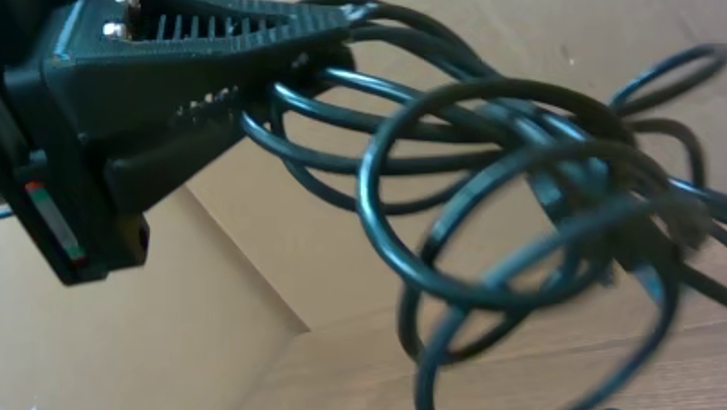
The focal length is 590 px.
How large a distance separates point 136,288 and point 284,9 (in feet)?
3.177

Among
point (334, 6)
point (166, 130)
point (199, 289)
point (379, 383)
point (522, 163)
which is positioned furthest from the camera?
point (199, 289)

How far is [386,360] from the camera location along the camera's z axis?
851mm

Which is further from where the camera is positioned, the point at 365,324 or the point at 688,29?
the point at 365,324

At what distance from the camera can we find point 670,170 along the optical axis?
628 millimetres

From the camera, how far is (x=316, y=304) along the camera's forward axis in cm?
109.2

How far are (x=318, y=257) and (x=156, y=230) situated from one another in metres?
0.327

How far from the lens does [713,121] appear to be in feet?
1.941

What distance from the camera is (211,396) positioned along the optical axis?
3.501 feet

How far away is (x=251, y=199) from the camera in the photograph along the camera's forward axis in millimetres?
1004

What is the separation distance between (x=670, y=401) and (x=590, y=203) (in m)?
0.440

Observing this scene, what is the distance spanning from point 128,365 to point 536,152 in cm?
100.2

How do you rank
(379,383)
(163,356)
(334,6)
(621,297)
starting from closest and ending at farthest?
(334,6), (621,297), (379,383), (163,356)

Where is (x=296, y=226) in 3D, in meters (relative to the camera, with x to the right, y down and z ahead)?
(-0.115, 0.037, 0.988)

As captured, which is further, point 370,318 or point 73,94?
point 370,318

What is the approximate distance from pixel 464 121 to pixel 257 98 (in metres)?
0.055

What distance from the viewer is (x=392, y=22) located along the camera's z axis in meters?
0.179

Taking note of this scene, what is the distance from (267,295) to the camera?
3.896ft

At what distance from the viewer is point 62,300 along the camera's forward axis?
92.7 centimetres

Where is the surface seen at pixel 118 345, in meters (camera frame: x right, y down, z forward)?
(-0.427, 0.245, 0.972)

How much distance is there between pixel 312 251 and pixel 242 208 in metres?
0.151

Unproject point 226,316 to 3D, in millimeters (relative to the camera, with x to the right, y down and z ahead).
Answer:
(-271, 221, 1129)

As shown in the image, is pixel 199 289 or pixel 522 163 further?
pixel 199 289
